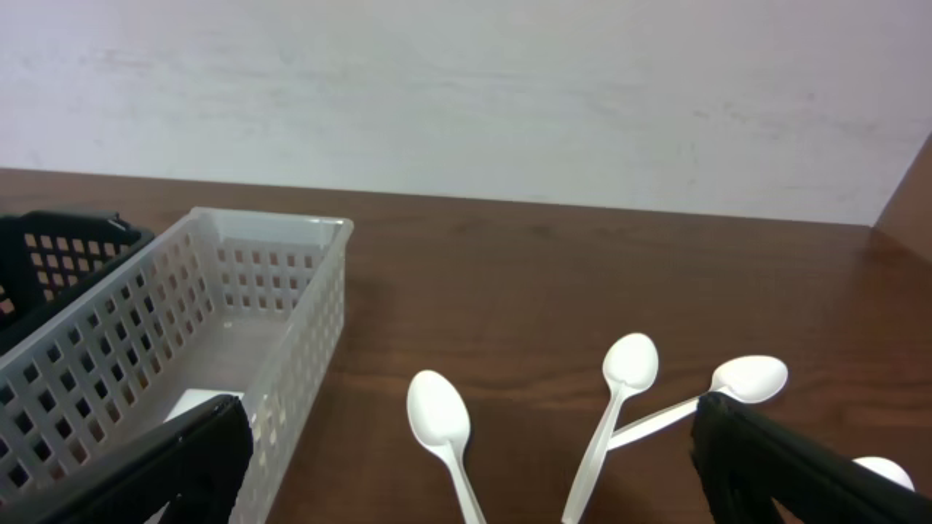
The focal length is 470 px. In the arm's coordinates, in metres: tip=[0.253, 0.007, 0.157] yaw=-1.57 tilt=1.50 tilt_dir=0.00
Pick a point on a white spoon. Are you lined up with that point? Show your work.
White spoon: pixel (439, 417)
Where the gripper would land if it went straight down: below the image
Gap right in the image ≈ -0.010 m
Gap up in the image ≈ 0.144 m
Image right, in the arm's axes = (cos(yaw), sin(yaw)) = (cos(-1.57), sin(-1.57)) = (0.001, -1.000)
Image up, in the arm's axes = (-sin(yaw), cos(yaw)) = (1.000, 0.001)
Move = gap right × image right + gap up × image up = -0.010 × (0.001, -1.000) + 0.144 × (1.000, 0.001) = (0.144, 0.010) m
Goal = tip + move = (0.253, 0.007) + (0.144, 0.010) = (0.397, 0.017) m
Distance to move = √(0.144² + 0.010²) = 0.144 m
Lined up (within 0.02 m)? 0.144 ≥ 0.02, so no
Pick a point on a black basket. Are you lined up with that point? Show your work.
Black basket: pixel (63, 248)
Where the gripper would land if it went straight down: below the image
Gap right in the image ≈ -0.290 m
Gap up in the image ≈ 0.233 m
Image right, in the arm's axes = (cos(yaw), sin(yaw)) = (cos(-1.57), sin(-1.57)) = (0.001, -1.000)
Image up, in the arm's axes = (-sin(yaw), cos(yaw)) = (1.000, 0.001)
Move = gap right × image right + gap up × image up = -0.290 × (0.001, -1.000) + 0.233 × (1.000, 0.001) = (0.233, 0.290) m
Goal = tip + move = (0.253, 0.007) + (0.233, 0.290) = (0.486, 0.297) m
Distance to move = √(0.233² + 0.290²) = 0.372 m
Lined up (within 0.02 m)? 0.372 ≥ 0.02, so no
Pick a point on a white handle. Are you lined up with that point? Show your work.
White handle: pixel (590, 466)
Where the gripper would land if it went straight down: below the image
Gap right in the image ≈ 0.082 m
Gap up in the image ≈ 0.122 m
Image right, in the arm's axes = (cos(yaw), sin(yaw)) = (cos(-1.57), sin(-1.57)) = (0.001, -1.000)
Image up, in the arm's axes = (-sin(yaw), cos(yaw)) = (1.000, 0.001)
Move = gap right × image right + gap up × image up = 0.082 × (0.001, -1.000) + 0.122 × (1.000, 0.001) = (0.122, -0.082) m
Goal = tip + move = (0.253, 0.007) + (0.122, -0.082) = (0.375, -0.075) m
Distance to move = √(0.122² + (-0.082)²) = 0.147 m
Lined up (within 0.02 m)? 0.147 ≥ 0.02, so no
